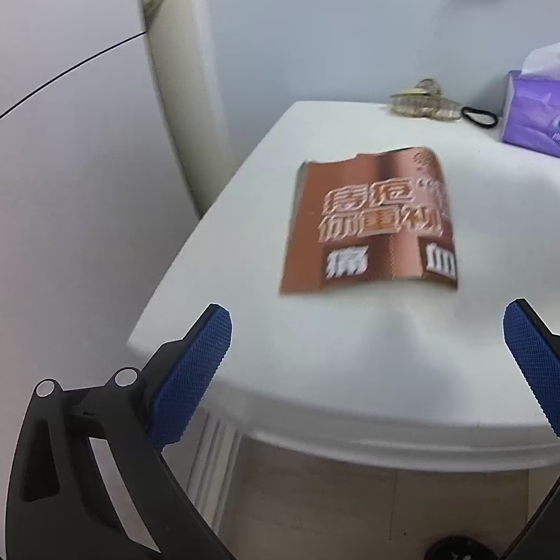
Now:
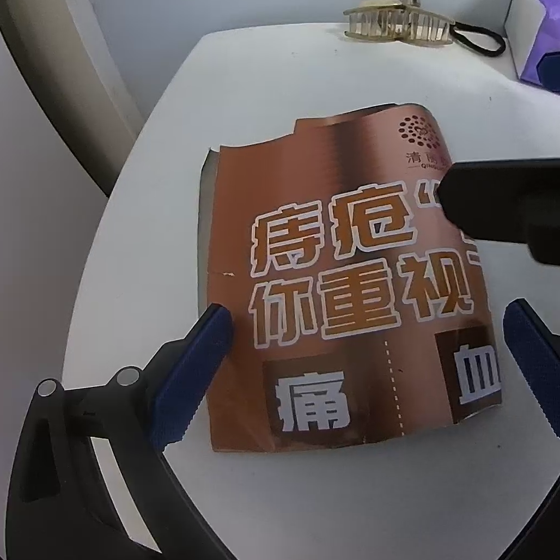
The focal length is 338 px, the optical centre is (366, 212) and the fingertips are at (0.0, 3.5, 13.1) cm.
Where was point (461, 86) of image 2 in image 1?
[462, 143]
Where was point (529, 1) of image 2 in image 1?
[510, 87]
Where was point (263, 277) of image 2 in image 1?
[330, 213]
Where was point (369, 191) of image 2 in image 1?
[392, 181]
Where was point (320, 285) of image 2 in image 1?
[361, 216]
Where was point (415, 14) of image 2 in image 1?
[437, 100]
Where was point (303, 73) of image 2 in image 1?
[362, 130]
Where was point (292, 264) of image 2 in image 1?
[347, 208]
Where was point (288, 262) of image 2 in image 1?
[345, 207]
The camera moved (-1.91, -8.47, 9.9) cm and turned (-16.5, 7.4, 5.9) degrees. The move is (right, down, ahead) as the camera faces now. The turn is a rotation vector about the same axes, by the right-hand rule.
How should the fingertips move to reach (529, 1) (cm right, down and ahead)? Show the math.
Match in image 1: (510, 87)
Lens distortion: too large to triangulate
Estimated depth ≈ 18.3 cm
Right of the camera ≈ 11.5 cm
Down from the camera ≈ -14.9 cm
Offset = (right, down, depth) - fingertips = (11.5, -14.9, 18.3) - (0.0, 3.5, 13.1) = (11.5, -18.4, 5.2) cm
Would closing now pinch that exact spot? no
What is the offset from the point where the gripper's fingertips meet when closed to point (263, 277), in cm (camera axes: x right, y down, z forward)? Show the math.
Match in image 1: (330, 213)
Lens distortion: small
Without the rotation = (330, 213) rotated by (16.5, -7.4, -5.9) degrees = (277, 118)
Shift in y = 118 - 277 = -159 px
Pixels from centre = 118 - 212 = -94 px
Depth = (focal length * move down - pixels from centre * move ahead) / shift = (338 * (-8.47) - (-94) * 9.9) / (-159) = (-2862.86 - (-930.6)) / (-159) = -1932.26 / (-159) = 12.2 cm
Right of the camera = (x - centre x) * depth / focal length = (263 - 366) * 12.2 / 338 = -3.7 cm
Down from the camera = (y - centre y) * depth / focal length = (277 - 212) * 12.2 / 338 = 2.3 cm
Offset = (right, down, depth) - fingertips = (-3.7, 2.3, 12.2) - (0.0, 3.5, 13.1) = (-3.7, -1.2, -0.9) cm
Would closing now pinch that exact spot? maybe
